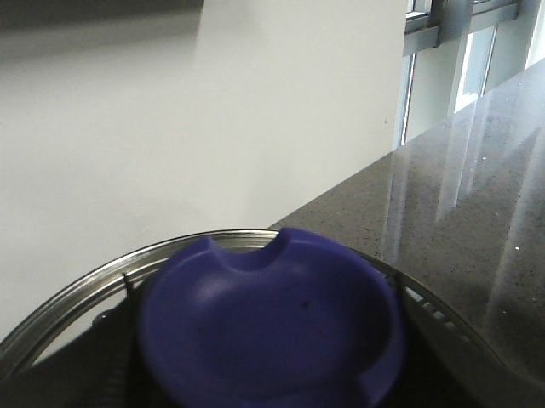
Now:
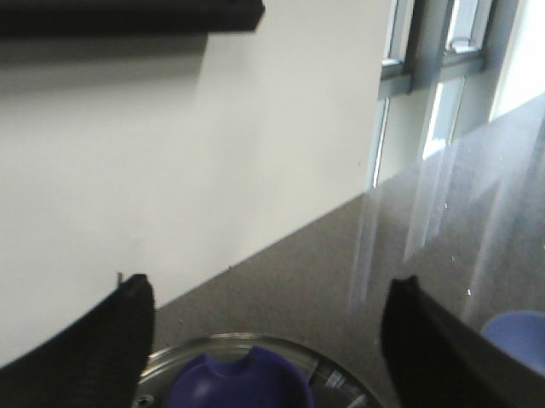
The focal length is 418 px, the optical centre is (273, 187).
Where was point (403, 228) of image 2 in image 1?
[436, 185]
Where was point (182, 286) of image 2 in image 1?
hidden
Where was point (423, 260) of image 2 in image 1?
[460, 218]
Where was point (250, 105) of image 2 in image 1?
[258, 63]
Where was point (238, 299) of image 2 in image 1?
hidden
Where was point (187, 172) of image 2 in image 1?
[196, 140]
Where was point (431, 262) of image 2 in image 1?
[469, 219]
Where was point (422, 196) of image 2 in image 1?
[456, 151]
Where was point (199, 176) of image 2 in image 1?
[209, 144]
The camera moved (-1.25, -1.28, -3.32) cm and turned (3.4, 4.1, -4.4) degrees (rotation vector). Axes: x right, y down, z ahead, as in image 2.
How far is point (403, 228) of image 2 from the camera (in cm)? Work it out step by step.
Match in image 1: (436, 185)
Lens distortion: small
Without the rotation = (436, 185) rotated by (-3.4, -4.1, 4.4) degrees = (402, 221)
Disparity in y = 221 - 228 = -7 px, too small to triangulate
Depth: about 68.5 cm
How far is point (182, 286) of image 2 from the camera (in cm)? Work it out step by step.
Match in image 1: hidden, so can't triangulate
Depth: about 50.2 cm
